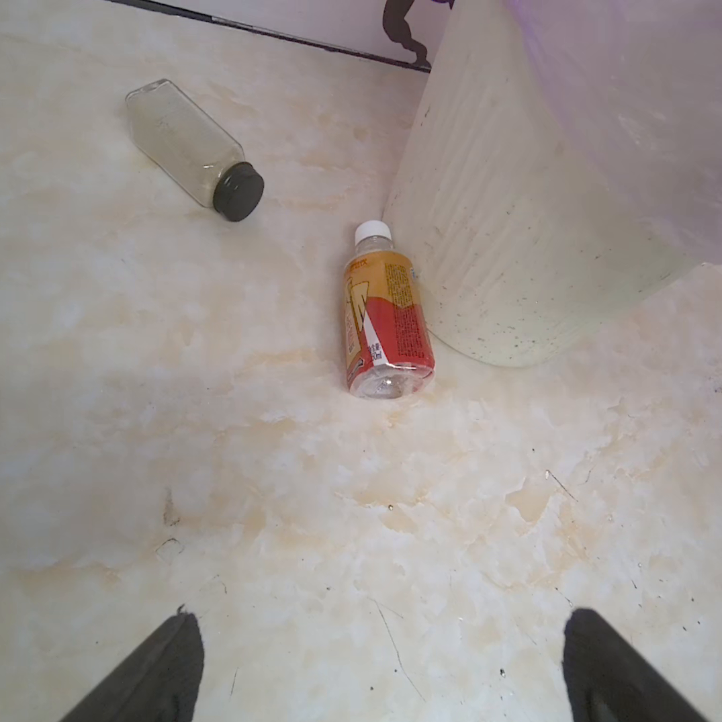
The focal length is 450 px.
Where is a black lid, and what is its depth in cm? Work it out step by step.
Location: (239, 189)
Endpoints: (220, 213), (255, 170)
Size in pixels = √((255 − 220)² + (213 − 170)²) = 55 px
Physical size ≈ 4.0 cm
Depth = focal length × physical size ÷ size in pixels = 450 × 4.0 ÷ 55 = 32.7 cm
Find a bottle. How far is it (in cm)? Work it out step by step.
Location: (176, 132)
Endpoints: (169, 175), (216, 123)
Size in pixels = √((216 − 169)² + (175 − 123)²) = 70 px
Physical size ≈ 5.2 cm
Depth = focal length × physical size ÷ size in pixels = 450 × 5.2 ÷ 70 = 33.4 cm
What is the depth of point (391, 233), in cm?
38.2
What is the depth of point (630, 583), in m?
0.352
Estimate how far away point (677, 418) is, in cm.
43.9
